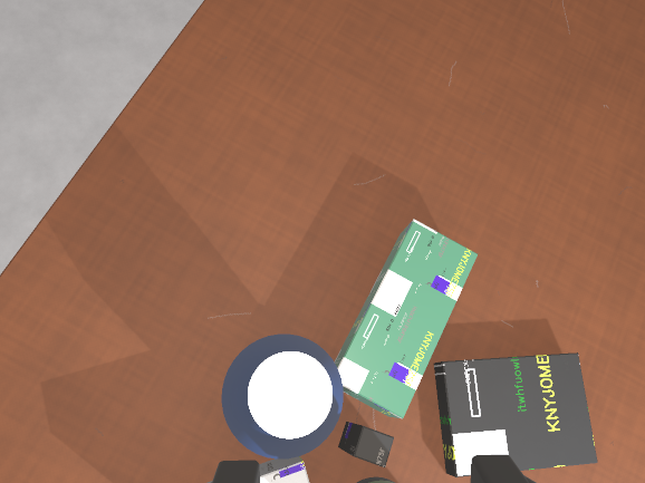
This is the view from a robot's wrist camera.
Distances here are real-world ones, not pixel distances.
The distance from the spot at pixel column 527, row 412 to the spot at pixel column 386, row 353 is 0.10 metres.
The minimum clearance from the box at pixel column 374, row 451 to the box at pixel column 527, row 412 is 0.05 metres.
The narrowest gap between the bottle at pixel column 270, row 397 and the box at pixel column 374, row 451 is 0.02 metres.
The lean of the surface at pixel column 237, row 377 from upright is 24°.
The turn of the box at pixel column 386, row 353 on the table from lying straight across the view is 62°.
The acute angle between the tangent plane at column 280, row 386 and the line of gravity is 90°.
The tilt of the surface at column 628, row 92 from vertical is 90°.
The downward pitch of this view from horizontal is 72°.
